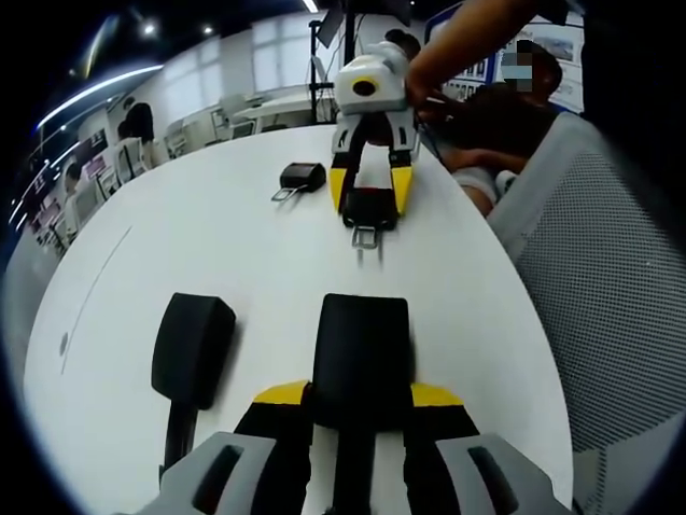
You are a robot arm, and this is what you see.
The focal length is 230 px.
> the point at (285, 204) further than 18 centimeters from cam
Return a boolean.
True
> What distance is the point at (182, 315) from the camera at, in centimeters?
11.9 centimeters
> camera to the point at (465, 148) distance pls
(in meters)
0.707 meters
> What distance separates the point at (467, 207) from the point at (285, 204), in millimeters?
217 millimeters
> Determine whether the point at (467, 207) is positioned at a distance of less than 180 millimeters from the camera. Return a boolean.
False
